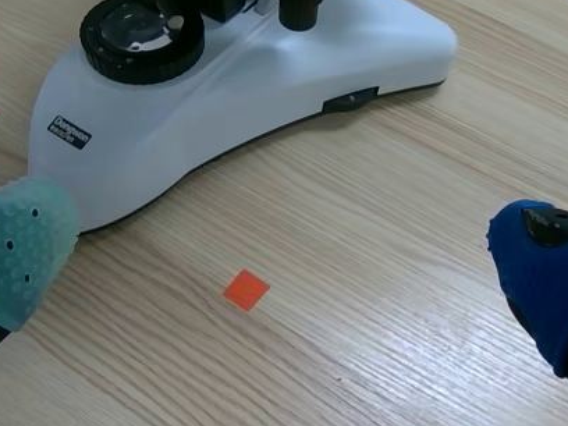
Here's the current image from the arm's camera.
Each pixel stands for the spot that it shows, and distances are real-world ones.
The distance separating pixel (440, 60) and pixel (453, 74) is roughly 42 mm.
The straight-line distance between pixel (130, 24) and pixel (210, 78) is 50 mm.
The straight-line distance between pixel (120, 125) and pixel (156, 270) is 84 mm.
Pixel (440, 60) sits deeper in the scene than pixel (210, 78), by 78 mm.
